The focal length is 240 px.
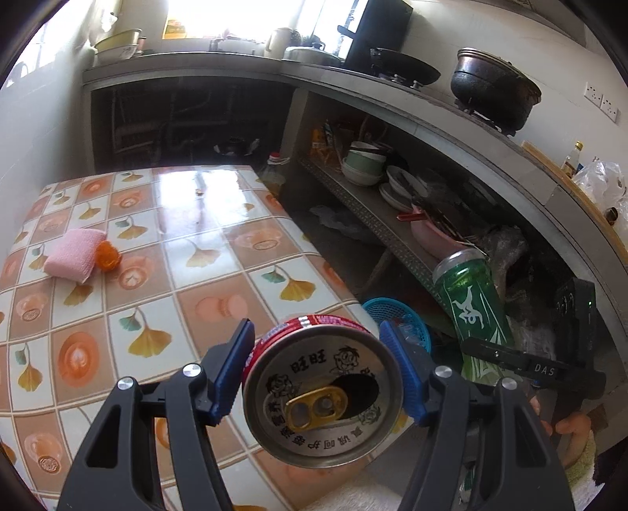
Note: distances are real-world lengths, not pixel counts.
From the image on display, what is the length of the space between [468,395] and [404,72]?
36.97 inches

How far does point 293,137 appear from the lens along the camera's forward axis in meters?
0.940

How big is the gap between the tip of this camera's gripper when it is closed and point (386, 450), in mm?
180

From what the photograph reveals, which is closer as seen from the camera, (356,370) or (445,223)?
(356,370)

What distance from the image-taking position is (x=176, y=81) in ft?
2.269

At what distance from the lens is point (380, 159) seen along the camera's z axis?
794 mm

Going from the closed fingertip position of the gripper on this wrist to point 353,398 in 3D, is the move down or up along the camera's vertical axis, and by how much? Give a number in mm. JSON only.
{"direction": "down", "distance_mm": 19}

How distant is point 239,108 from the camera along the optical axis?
3.560ft

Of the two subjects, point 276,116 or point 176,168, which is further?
point 276,116

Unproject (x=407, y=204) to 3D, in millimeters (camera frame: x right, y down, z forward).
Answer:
(315, -203, 763)

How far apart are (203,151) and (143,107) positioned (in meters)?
0.472

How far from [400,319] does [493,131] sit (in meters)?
0.587

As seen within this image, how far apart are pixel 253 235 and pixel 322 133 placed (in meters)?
0.770

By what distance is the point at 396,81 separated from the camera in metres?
0.545

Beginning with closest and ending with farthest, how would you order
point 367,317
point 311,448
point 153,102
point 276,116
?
point 311,448 < point 367,317 < point 153,102 < point 276,116

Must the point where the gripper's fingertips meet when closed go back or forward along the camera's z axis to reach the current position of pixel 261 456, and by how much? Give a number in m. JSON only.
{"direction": "forward", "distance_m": 0.029}

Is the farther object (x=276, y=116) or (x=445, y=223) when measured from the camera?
(x=276, y=116)

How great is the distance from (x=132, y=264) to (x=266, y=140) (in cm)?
114.4

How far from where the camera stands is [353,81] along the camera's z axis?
55.4 centimetres

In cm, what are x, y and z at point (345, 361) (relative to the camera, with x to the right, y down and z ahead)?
(1.2, 3.7, 8.7)

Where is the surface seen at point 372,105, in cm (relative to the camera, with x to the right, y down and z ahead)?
(16.2, -44.5, 55.9)

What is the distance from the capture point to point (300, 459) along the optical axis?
0.076 m

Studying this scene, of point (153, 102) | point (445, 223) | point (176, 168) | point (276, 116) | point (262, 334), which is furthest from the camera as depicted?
point (276, 116)

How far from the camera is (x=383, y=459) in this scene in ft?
0.579

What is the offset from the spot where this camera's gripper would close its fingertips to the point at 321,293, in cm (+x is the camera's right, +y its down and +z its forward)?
(0.9, 0.4, 18.3)

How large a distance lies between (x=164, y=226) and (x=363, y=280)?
32.93 inches

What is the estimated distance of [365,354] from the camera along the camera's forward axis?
0.088 metres
